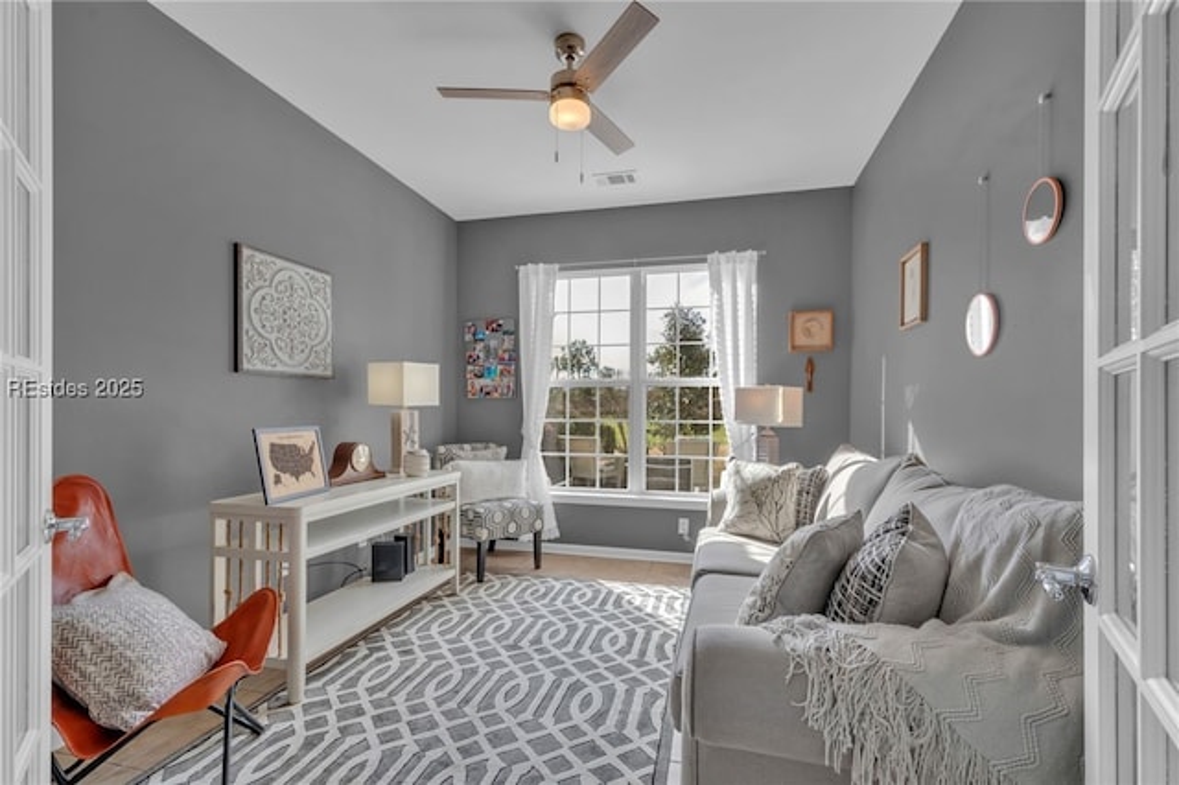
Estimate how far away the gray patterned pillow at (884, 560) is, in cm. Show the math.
Endpoints: (835, 582), (947, 582)
True size ≈ 26.7 cm
Size in pixels = 947 - 835 = 112 px
Focal length ≈ 570 px
Distance from the camera = focal length · true size / size in pixels = 570 · 26.7 / 112 = 135.9 cm
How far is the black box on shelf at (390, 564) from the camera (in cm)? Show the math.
Endpoints: (388, 540), (388, 582)
True size ≈ 23.6 cm
Size in pixels = 582 - 540 = 42 px
Distance from the camera = focal length · true size / size in pixels = 570 · 23.6 / 42 = 320.3 cm
